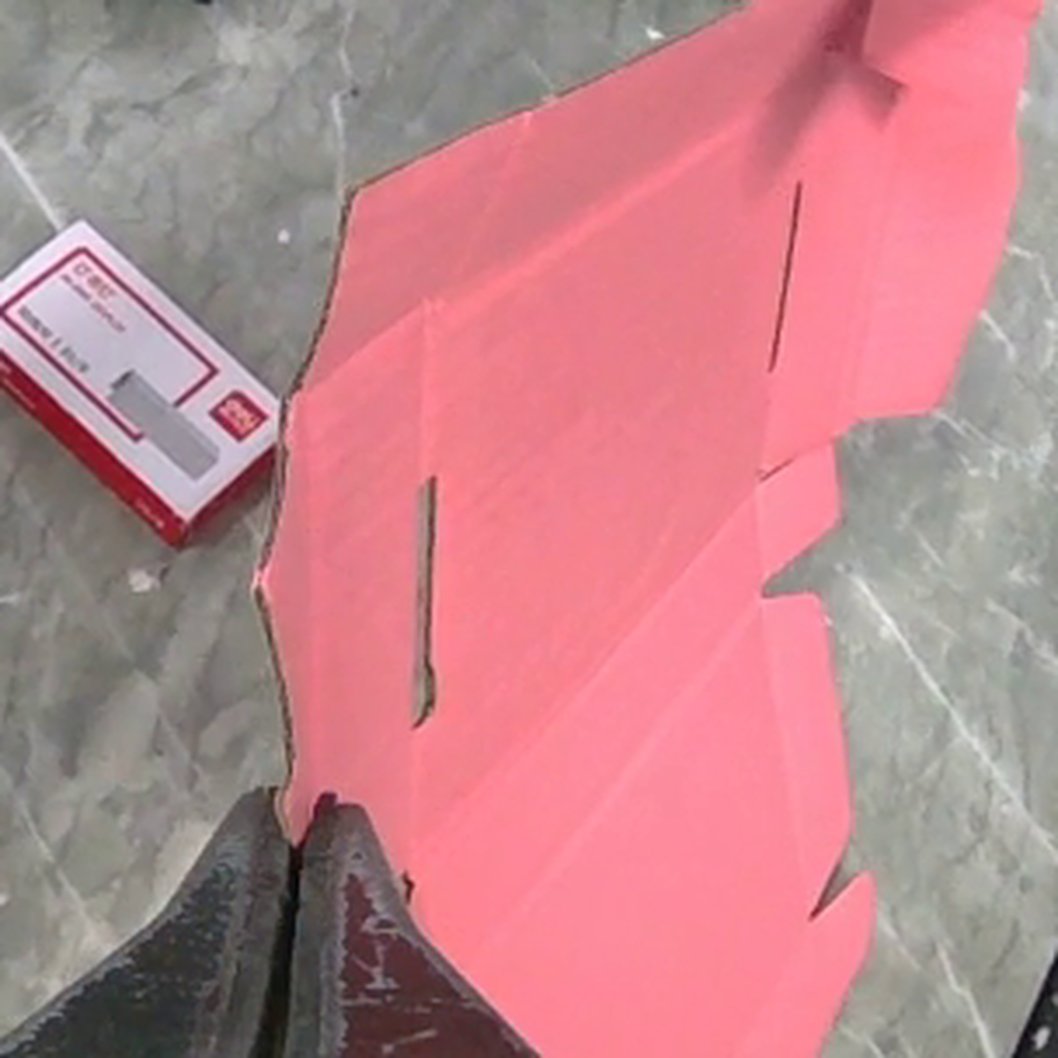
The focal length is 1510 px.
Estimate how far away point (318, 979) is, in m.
0.096
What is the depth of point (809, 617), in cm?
31.1
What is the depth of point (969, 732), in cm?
36.9
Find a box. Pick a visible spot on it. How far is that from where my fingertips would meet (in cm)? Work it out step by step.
Where the fingertips would meet: at (310, 826), depth ≈ 14.9 cm
Box: at (133, 388), depth ≈ 32.7 cm
Forward = object depth - fingertip depth = 32.7 - 14.9 = 17.8 cm
Right of the fingertips ≈ -4.6 cm
Down from the fingertips ≈ -7.4 cm
Total distance = sqrt(forward^2 + right^2 + down^2) = sqrt(17.8^2 + (-4.6)^2 + (-7.4)^2) = 19.8 cm
